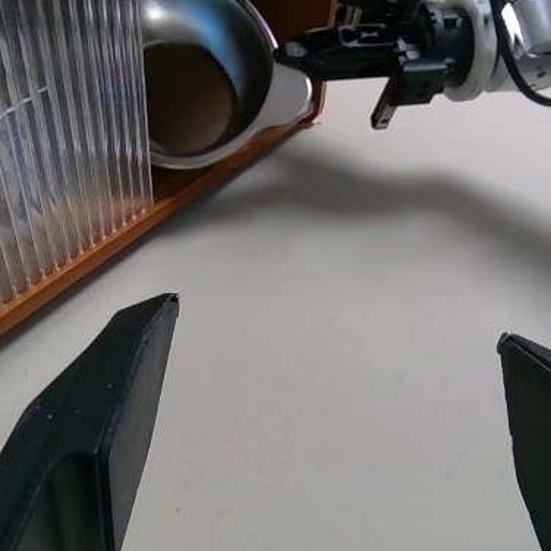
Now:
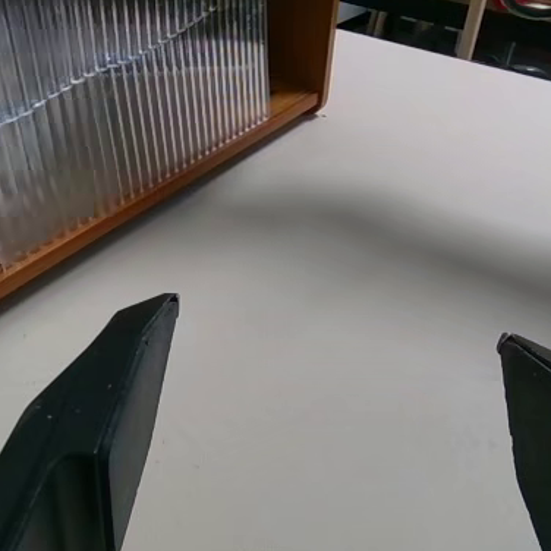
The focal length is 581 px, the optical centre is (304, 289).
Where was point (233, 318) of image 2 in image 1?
[250, 347]
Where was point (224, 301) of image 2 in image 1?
[239, 327]
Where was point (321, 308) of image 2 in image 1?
[341, 331]
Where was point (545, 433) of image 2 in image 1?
on the gripper
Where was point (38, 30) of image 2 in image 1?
[36, 43]
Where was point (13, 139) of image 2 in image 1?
[11, 164]
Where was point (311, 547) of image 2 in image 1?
out of view
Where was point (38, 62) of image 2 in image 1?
[37, 78]
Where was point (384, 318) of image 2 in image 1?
[408, 340]
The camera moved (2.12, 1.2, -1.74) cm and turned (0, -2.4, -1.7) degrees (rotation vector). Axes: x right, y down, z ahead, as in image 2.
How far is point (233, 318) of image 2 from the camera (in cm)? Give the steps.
Match in image 1: (250, 347)
Lens distortion: small
With the camera's turn undone = (250, 347) rotated by (0, 2.4, 1.7) degrees = (273, 346)
Shift in x = 273 - 233 = 40 px
Pixels from centre = 273 - 304 = -31 px
Depth = (focal length * move right - pixels from centre * move ahead) / shift = (581 * 2.12 - (-31) * (-1.74)) / 40 = (1231.72 - 53.94) / 40 = 1177.78 / 40 = 29.4 cm
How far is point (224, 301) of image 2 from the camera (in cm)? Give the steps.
Match in image 1: (239, 327)
Lens distortion: small
With the camera's turn undone = (239, 327) rotated by (0, 2.4, 1.7) degrees = (262, 325)
Shift in x = 262 - 224 = 38 px
Pixels from centre = 262 - 304 = -42 px
Depth = (focal length * move right - pixels from centre * move ahead) / shift = (581 * 2.12 - (-42) * (-1.74)) / 38 = (1231.72 - 73.08) / 38 = 1158.64 / 38 = 30.5 cm
